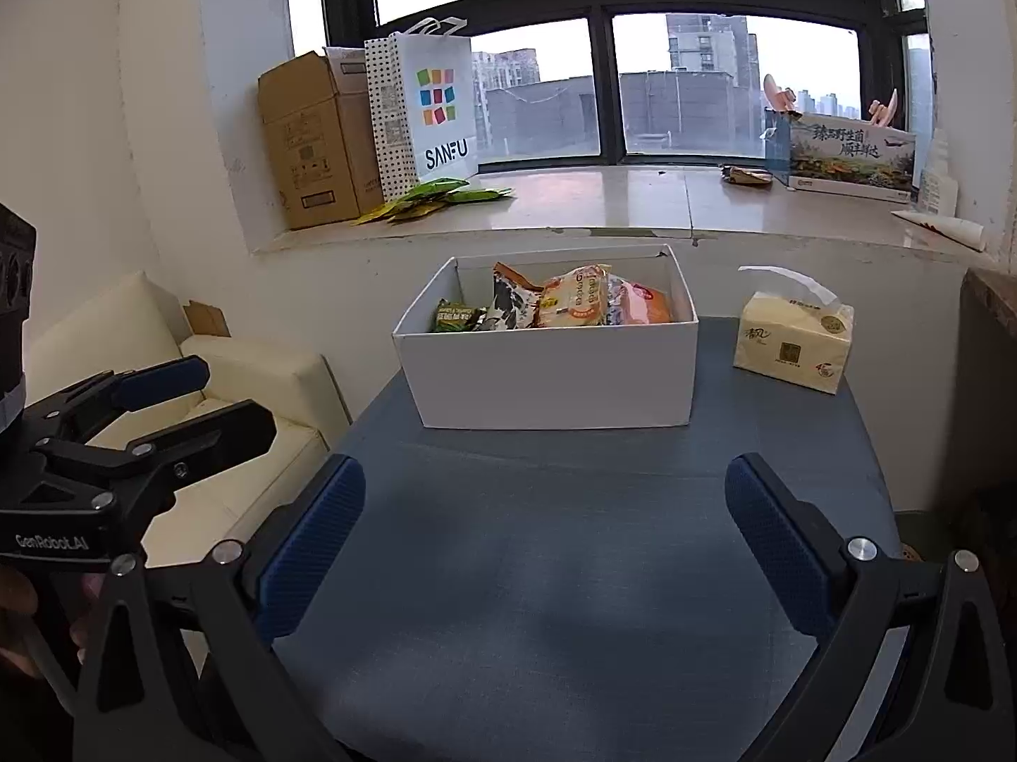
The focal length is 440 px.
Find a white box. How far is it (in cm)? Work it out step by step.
Position in the image: (558, 375)
Edges: (395, 345), (697, 334)
Size in pixels = sqrt((697 - 395)^2 + (345 - 334)^2) = 302 px
Physical size ≈ 28.1 cm
Depth = focal length * physical size / size in pixels = 440 * 28.1 / 302 = 40.9 cm
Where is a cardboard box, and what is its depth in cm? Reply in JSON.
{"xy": [311, 98], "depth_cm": 72.2}
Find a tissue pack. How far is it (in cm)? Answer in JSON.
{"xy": [789, 340], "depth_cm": 42.0}
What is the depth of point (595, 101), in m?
1.003
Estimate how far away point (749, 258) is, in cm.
54.0
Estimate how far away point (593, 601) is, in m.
0.272
